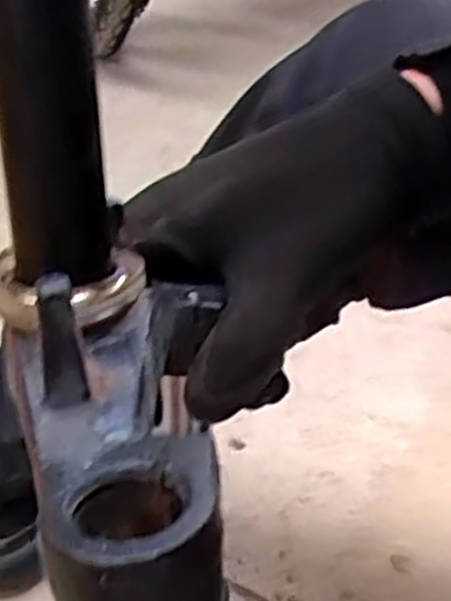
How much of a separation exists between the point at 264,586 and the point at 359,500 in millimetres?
122

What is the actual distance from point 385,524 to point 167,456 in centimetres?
51.5

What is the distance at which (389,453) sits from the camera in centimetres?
72.5

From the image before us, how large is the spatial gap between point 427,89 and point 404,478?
0.472 meters

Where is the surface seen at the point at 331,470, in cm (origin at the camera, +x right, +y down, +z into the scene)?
(8.9, 14.6, 69.5)

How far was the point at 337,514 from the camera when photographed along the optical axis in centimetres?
66.2

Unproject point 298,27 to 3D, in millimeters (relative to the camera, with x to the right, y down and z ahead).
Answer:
(150, -583, 1736)

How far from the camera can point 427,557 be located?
0.641 m

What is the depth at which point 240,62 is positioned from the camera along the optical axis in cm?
157.2

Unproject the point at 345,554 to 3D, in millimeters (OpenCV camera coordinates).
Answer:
(92, 199, 632)

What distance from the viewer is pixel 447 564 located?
2.092ft

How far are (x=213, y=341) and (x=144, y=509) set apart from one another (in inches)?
3.56

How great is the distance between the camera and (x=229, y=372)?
0.881 feet

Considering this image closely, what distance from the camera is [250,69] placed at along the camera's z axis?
5.147 ft

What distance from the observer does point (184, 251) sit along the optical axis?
0.941 feet

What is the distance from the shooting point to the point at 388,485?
2.279 ft

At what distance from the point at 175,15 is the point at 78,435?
1.512 meters

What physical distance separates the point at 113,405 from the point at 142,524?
0.030 metres
